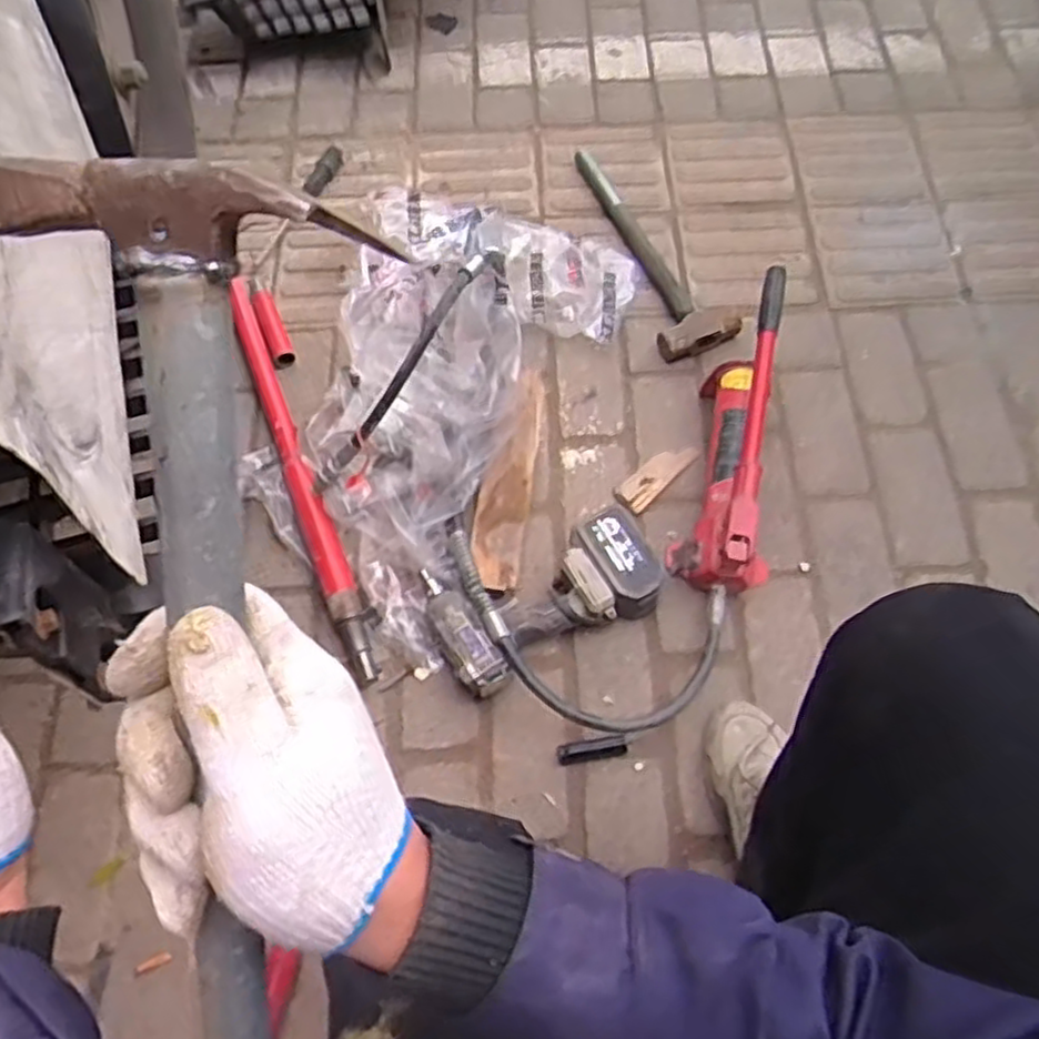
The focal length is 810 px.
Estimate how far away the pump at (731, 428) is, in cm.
98.0
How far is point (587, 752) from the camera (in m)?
0.887
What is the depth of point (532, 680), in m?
0.892
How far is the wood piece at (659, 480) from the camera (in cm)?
103.1
